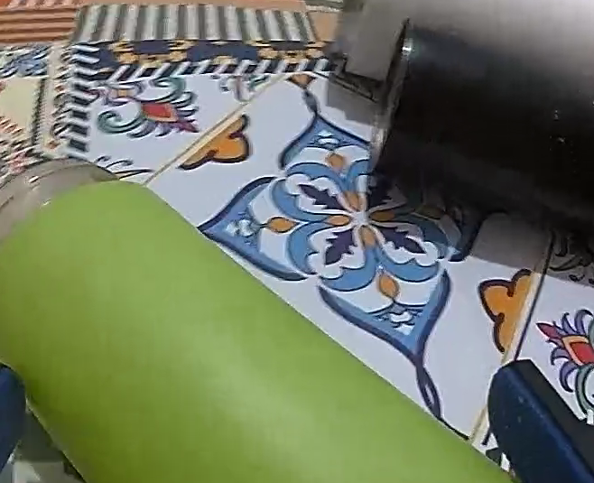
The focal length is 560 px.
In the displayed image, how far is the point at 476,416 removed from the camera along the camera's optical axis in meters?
0.164

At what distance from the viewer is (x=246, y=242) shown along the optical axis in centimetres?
19.4

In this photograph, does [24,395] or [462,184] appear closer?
[24,395]

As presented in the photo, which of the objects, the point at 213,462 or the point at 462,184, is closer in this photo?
the point at 213,462

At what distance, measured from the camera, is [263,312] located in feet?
0.350

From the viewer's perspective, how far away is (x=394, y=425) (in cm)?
9.4

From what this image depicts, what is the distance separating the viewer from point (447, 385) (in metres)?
0.169

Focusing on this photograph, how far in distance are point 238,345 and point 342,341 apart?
0.264 ft

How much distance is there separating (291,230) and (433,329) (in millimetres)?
62

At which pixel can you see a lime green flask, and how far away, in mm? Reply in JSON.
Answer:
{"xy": [257, 422], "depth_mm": 90}

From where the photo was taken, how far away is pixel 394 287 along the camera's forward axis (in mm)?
191

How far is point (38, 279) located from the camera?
0.106 meters

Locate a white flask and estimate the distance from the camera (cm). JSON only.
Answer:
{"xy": [492, 6], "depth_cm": 20.9}

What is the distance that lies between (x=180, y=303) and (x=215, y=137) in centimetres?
13.7

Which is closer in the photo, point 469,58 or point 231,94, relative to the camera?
point 469,58

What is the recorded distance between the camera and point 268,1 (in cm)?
68.1

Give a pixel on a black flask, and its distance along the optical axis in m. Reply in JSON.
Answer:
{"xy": [573, 169], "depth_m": 0.186}

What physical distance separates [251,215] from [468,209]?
0.092m

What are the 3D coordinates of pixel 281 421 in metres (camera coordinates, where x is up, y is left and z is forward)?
(-0.030, 0.002, 0.091)

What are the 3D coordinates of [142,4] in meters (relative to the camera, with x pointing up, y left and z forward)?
(0.297, 0.191, 0.631)
